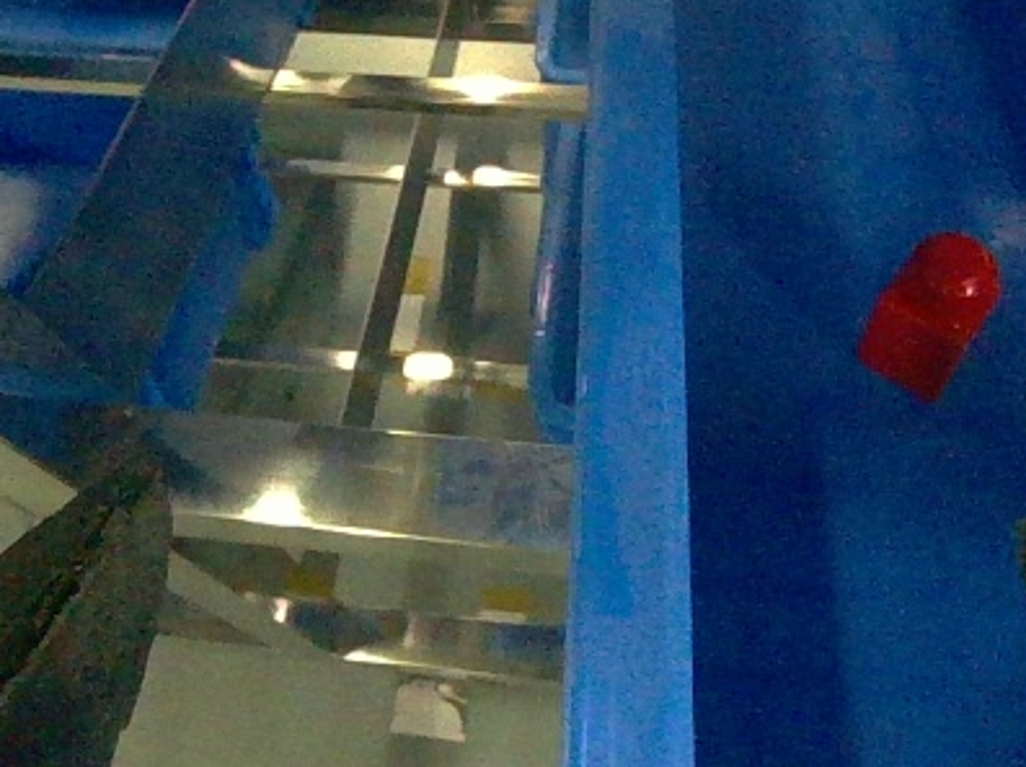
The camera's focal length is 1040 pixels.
the small red block distance from viewpoint (centimeters)	33.2
the small red block grip opening (centimeters)	3.1
